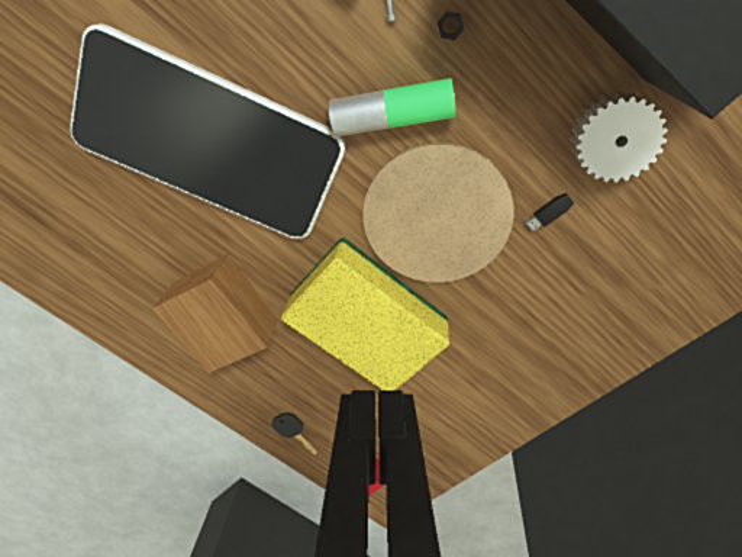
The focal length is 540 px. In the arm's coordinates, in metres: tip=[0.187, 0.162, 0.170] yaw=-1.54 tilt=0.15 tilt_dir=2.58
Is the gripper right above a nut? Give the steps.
Nut: pixel (460, 25)
Going straight down, the gripper lands at: (406, 148)
Error right in the image ≈ 0.026 m
Error up in the image ≈ 0.069 m
Image right, in the arm's axes = (cos(yaw), sin(yaw)) = (cos(-1.54), sin(-1.54)) = (0.031, -1.000)
Image up, in the arm's axes = (-sin(yaw), cos(yaw)) = (1.000, 0.031)
Move = error right × image right + error up × image up = 0.026 × (0.031, -1.000) + 0.069 × (1.000, 0.031) = (0.070, -0.024) m
Target = tip + move = (0.187, 0.162) + (0.070, -0.024) = (0.257, 0.138) m
Length of the move = √(0.070² + (-0.024)²) = 0.074 m
Lined up (within 0.02 m)? 0.074 ≥ 0.02, so no
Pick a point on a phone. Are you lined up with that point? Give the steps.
Phone: pixel (202, 132)
Going straight down, the gripper lands at: (406, 148)
Error right in the image ≈ -0.124 m
Error up in the image ≈ 0.011 m
Image right, in the arm's axes = (cos(yaw), sin(yaw)) = (cos(-1.54), sin(-1.54)) = (0.031, -1.000)
Image up, in the arm's axes = (-sin(yaw), cos(yaw)) = (1.000, 0.031)
Move = error right × image right + error up × image up = -0.124 × (0.031, -1.000) + 0.011 × (1.000, 0.031) = (0.007, 0.124) m
Target = tip + move = (0.187, 0.162) + (0.007, 0.124) = (0.194, 0.286) m
Length of the move = √(0.007² + 0.124²) = 0.124 m
Lined up (within 0.02 m)? 0.124 ≥ 0.02, so no
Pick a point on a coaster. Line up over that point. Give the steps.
Coaster: pixel (438, 212)
Going straight down, the gripper lands at: (406, 148)
Error right in the image ≈ 0.021 m
Error up in the image ≈ -0.040 m
Image right, in the arm's axes = (cos(yaw), sin(yaw)) = (cos(-1.54), sin(-1.54)) = (0.031, -1.000)
Image up, in the arm's axes = (-sin(yaw), cos(yaw)) = (1.000, 0.031)
Move = error right × image right + error up × image up = 0.021 × (0.031, -1.000) + (-0.040) × (1.000, 0.031) = (-0.039, -0.022) m
Target = tip + move = (0.187, 0.162) + (-0.039, -0.022) = (0.148, 0.140) m
Length of the move = √((-0.039)² + (-0.022)²) = 0.045 m
Lined up before the move (within 0.02 m)? 0.045 ≥ 0.02, so no
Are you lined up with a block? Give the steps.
Block: pixel (218, 314)
Going straight down, the gripper lands at: (406, 148)
Error right in the image ≈ -0.124 m
Error up in the image ≈ -0.105 m
Image right, in the arm's axes = (cos(yaw), sin(yaw)) = (cos(-1.54), sin(-1.54)) = (0.031, -1.000)
Image up, in the arm's axes = (-sin(yaw), cos(yaw)) = (1.000, 0.031)
Move = error right × image right + error up × image up = -0.124 × (0.031, -1.000) + (-0.105) × (1.000, 0.031) = (-0.109, 0.121) m
Target = tip + move = (0.187, 0.162) + (-0.109, 0.121) = (0.078, 0.283) m
Length of the move = √((-0.109)² + 0.121²) = 0.163 m
Lined up (within 0.02 m)? 0.163 ≥ 0.02, so no
